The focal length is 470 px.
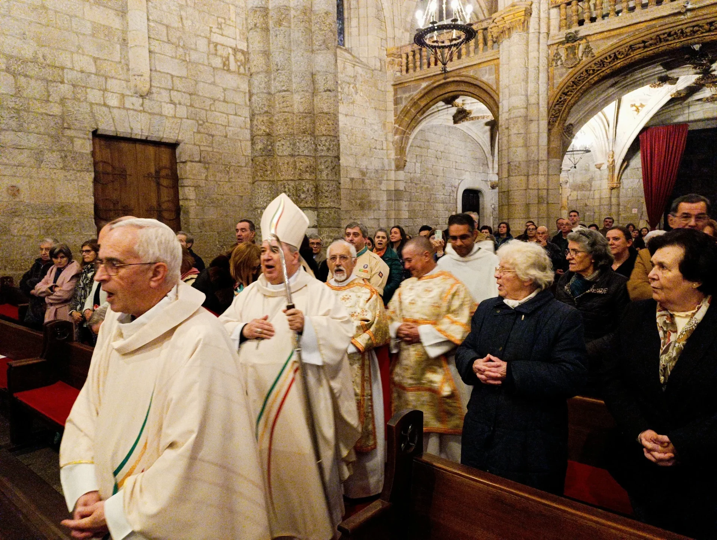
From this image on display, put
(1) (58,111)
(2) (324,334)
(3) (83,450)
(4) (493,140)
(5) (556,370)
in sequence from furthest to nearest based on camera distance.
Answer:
(4) (493,140) > (1) (58,111) > (2) (324,334) > (5) (556,370) > (3) (83,450)

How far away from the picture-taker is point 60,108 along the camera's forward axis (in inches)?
264

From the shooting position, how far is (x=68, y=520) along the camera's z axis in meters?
1.38

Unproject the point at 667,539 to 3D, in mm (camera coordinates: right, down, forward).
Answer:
(842, 736, 1284)

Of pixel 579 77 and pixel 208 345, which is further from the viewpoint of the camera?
pixel 579 77

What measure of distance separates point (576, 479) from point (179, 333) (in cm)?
211

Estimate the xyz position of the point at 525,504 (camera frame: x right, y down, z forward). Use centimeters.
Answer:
(54, 76, 153)

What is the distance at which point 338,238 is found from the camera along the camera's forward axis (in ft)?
15.1

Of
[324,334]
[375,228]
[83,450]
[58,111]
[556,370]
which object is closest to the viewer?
[83,450]

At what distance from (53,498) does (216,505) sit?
1458 millimetres

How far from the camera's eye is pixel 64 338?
12.8 ft

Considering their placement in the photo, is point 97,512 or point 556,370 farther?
point 556,370

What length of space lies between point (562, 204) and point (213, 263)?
14262mm

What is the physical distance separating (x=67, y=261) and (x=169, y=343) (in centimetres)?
457

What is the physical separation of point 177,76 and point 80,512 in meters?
8.14

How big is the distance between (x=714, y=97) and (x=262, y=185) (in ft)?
39.9

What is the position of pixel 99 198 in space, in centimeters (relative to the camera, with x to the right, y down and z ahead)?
(-403, -111, 732)

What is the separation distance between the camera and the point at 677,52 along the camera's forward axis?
28.0 feet

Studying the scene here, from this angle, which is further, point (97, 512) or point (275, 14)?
point (275, 14)

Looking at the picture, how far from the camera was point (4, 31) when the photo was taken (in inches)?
242

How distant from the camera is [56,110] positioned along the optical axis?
666 cm

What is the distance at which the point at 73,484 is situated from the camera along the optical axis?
149cm

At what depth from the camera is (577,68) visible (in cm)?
902
